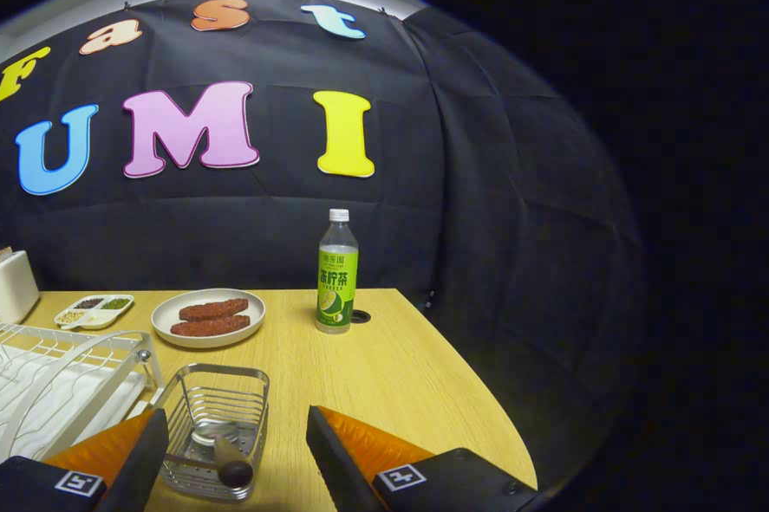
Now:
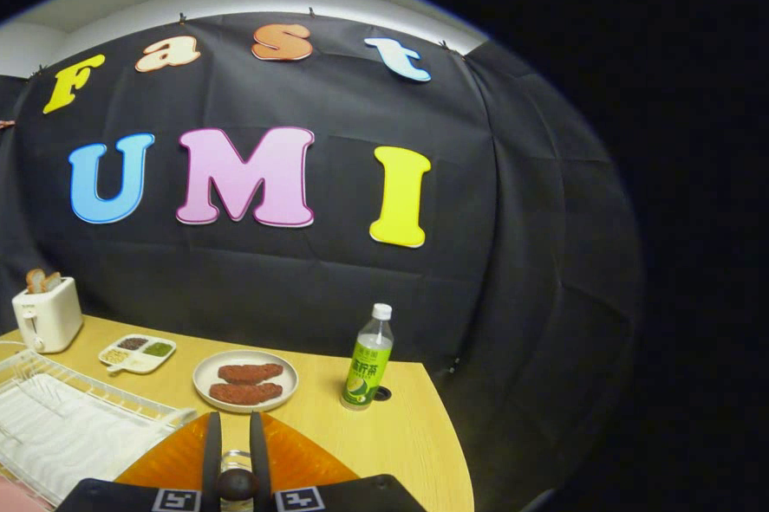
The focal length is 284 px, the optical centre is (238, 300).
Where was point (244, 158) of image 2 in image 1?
[186, 112]
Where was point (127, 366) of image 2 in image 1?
[82, 323]
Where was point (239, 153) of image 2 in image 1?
[181, 108]
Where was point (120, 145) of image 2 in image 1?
[66, 118]
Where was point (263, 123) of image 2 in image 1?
[204, 81]
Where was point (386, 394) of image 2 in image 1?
[365, 317]
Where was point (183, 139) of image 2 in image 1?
[126, 104]
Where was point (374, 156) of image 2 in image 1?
[313, 99]
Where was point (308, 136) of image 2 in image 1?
[247, 87]
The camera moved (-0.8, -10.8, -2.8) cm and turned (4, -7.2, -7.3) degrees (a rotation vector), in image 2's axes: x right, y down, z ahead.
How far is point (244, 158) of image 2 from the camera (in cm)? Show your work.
Same point in image 1: (186, 112)
Lens distortion: too large to triangulate
Estimated depth ≈ 62.1 cm
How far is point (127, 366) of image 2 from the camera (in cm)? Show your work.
Same point in image 1: (82, 323)
Lens distortion: too large to triangulate
Estimated depth ≈ 55.7 cm
